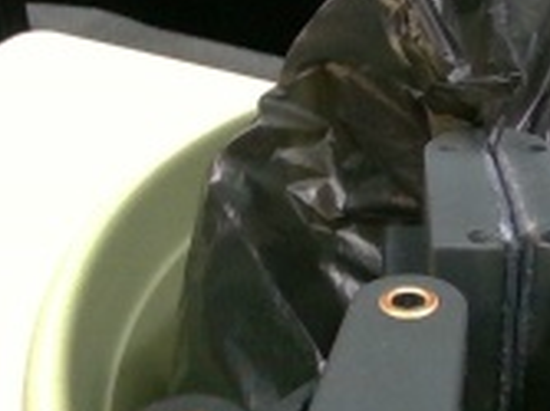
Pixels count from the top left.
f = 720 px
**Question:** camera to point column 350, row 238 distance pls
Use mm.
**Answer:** Around 134 millimetres.

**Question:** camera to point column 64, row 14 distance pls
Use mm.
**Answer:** Around 1806 millimetres.

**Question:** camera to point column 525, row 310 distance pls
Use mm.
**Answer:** Around 82 millimetres.

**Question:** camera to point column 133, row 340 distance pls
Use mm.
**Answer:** Around 203 millimetres.

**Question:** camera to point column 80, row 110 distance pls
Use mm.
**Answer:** Around 601 millimetres.

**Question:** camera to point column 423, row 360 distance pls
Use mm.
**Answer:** Around 65 millimetres.

